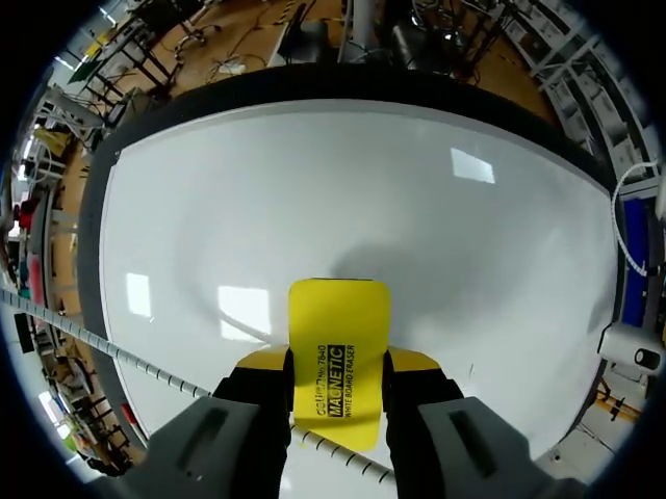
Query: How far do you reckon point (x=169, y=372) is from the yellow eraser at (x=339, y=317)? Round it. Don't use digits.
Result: Twenty-two centimetres.
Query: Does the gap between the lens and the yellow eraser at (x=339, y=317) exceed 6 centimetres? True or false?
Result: True.
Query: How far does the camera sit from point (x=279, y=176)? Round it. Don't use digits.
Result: Sixteen centimetres.
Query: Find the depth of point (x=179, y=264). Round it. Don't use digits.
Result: Sixteen centimetres.
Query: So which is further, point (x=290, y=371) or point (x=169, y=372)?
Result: Point (x=169, y=372).
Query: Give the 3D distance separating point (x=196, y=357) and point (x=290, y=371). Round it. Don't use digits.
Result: Fourteen centimetres.
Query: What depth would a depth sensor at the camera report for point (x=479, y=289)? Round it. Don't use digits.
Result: Fifteen centimetres.
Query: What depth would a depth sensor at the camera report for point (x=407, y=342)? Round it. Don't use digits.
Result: Sixteen centimetres.
